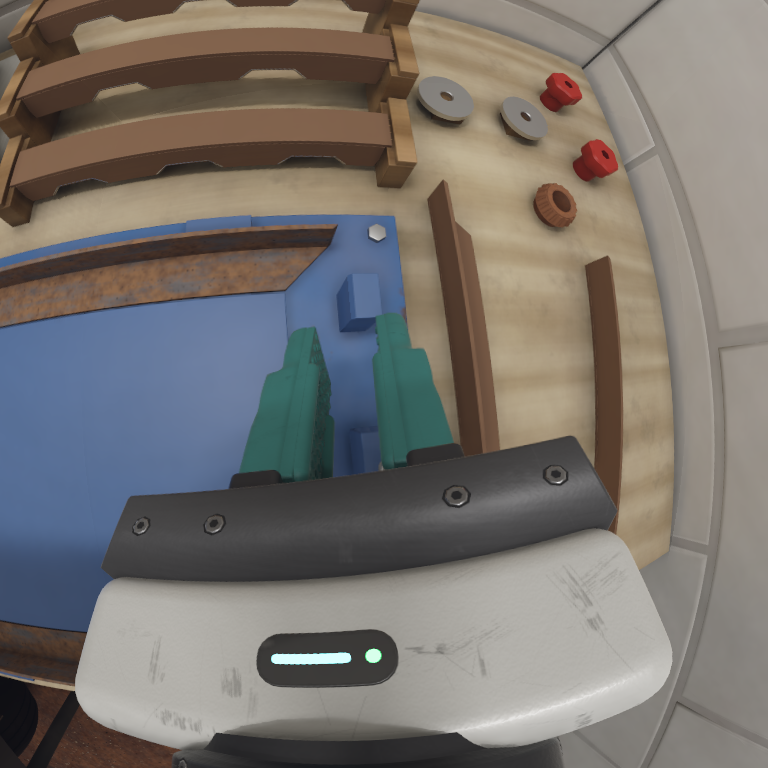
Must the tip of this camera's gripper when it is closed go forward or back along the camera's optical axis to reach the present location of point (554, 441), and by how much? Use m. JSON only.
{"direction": "back", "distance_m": 0.086}

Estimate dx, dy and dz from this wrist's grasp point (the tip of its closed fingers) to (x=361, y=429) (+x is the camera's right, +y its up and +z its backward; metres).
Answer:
(0.000, -0.039, -0.063)

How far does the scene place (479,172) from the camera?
0.276 m

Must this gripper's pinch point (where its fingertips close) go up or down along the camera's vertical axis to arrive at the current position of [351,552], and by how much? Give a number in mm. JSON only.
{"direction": "down", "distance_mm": 39}

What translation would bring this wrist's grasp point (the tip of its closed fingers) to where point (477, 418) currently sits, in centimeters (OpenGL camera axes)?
(7.0, -3.4, -7.8)

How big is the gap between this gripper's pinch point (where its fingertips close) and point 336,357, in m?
0.078

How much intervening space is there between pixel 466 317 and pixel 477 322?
0.114ft

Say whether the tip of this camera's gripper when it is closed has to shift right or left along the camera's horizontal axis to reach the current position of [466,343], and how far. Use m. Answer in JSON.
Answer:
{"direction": "right", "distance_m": 0.064}

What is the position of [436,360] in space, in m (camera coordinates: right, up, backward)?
(0.035, 0.016, -0.255)

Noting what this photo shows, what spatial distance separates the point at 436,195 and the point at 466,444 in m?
0.172

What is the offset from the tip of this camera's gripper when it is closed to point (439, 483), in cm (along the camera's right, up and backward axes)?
(2.2, -3.0, 8.9)

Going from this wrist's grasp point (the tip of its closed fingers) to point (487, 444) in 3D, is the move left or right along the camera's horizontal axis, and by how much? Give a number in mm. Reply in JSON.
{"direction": "right", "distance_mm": 85}

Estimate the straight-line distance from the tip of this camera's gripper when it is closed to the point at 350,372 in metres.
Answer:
0.079

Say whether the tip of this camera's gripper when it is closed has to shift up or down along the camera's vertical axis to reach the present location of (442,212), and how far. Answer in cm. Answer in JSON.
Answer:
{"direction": "up", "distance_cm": 10.3}

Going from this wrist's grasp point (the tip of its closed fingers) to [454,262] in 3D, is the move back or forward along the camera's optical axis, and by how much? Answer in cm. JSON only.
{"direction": "forward", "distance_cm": 8.3}

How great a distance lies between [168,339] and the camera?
199 millimetres

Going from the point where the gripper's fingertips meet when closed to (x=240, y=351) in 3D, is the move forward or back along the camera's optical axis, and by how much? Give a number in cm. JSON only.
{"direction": "forward", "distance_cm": 5.8}

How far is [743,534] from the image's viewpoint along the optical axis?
0.806 feet

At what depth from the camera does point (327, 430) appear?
12.9 centimetres
